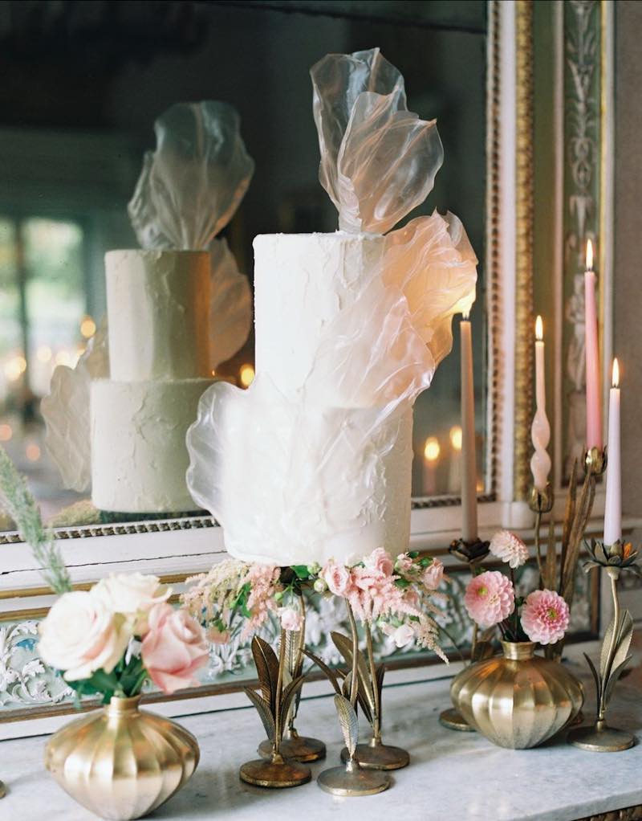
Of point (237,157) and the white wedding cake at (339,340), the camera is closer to the white wedding cake at (339,340).
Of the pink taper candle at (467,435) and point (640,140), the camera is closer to the pink taper candle at (467,435).
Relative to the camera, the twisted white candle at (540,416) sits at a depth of 2.01 meters.
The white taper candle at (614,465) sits 1.92 meters from the camera.
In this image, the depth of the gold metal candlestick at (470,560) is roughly 1.99 meters.
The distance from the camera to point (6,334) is 1.93 meters.
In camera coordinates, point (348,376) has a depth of 1.77 meters.
